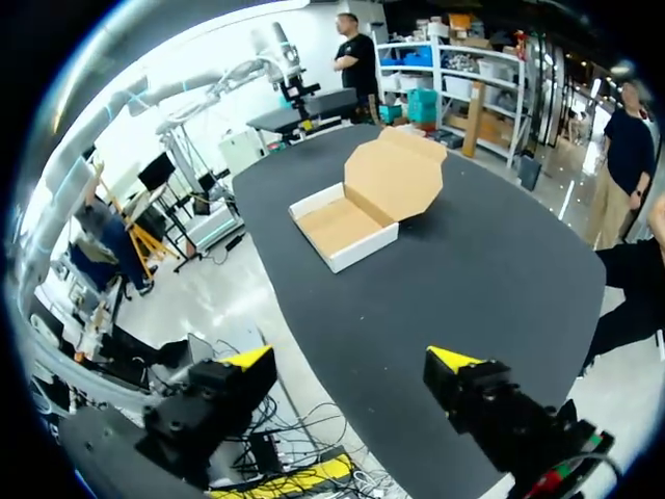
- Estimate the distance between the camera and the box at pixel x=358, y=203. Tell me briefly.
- Close to 19 in.
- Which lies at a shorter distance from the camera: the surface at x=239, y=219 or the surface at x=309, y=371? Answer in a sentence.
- That's the surface at x=309, y=371.
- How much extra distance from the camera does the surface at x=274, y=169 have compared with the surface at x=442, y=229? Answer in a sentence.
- The surface at x=274, y=169 sits 12 in further back.
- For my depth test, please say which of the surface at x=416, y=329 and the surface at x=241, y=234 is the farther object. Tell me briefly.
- The surface at x=241, y=234, I'd say.
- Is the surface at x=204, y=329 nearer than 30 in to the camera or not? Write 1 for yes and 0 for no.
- 0
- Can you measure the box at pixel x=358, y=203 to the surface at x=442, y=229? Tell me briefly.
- Somewhere around 8 in.
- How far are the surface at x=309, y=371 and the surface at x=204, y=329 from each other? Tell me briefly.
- Straight line: 34 in.
